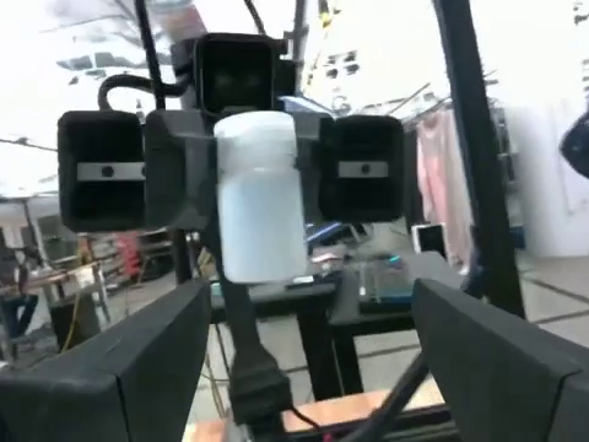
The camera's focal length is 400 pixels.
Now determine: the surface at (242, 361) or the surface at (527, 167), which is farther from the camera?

surface at (527, 167)

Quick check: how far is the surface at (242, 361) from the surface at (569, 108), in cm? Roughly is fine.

444

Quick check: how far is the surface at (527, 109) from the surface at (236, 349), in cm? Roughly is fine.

439

